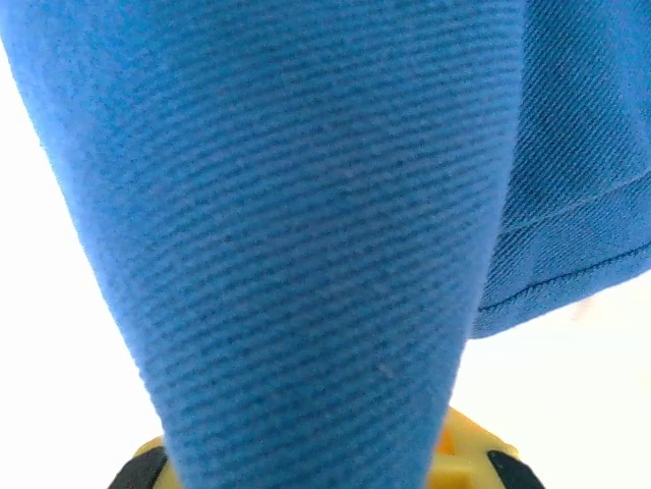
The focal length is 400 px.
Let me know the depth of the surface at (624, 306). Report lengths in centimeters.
15.0
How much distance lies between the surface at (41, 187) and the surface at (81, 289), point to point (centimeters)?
2.5
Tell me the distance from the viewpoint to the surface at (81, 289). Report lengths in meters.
0.096
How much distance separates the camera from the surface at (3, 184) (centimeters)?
8.7
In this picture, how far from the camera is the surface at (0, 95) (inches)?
3.3
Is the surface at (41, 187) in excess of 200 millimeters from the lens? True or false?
false
